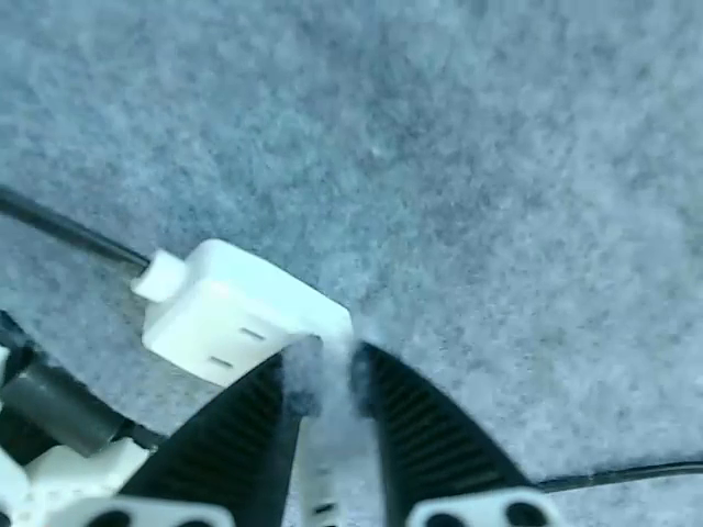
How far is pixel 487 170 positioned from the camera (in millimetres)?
119

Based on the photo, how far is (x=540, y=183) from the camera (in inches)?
4.79

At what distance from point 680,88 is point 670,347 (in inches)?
3.07

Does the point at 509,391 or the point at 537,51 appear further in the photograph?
the point at 509,391

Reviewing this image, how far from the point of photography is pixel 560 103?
112 mm

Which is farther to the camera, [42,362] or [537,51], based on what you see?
[42,362]

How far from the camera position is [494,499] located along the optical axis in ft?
0.254

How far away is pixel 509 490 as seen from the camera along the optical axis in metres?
0.080

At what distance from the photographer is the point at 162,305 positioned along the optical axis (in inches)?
4.90

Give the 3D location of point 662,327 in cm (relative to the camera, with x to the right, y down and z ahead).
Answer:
(8.7, 1.9, 14.5)

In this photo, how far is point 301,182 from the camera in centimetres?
12.1

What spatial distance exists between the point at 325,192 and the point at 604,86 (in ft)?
0.222

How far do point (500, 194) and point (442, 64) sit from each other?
3.5cm

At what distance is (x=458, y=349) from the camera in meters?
0.148

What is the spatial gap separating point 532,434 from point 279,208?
11.3 centimetres

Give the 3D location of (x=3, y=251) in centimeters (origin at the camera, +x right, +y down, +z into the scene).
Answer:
(-9.4, -0.3, 13.0)
